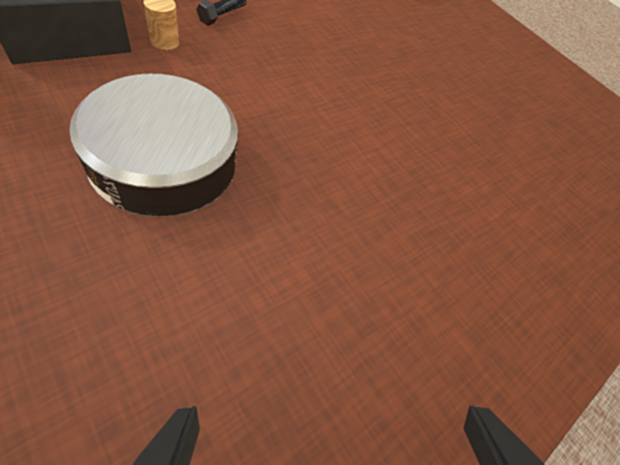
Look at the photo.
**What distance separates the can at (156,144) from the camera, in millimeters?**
185 millimeters

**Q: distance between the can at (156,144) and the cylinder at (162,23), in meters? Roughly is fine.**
0.14 meters

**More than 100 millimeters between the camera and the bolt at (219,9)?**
Yes

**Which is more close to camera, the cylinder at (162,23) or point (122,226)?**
Point (122,226)

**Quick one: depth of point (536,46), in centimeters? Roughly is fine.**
42 centimeters

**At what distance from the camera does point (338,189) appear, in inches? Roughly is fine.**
10 inches

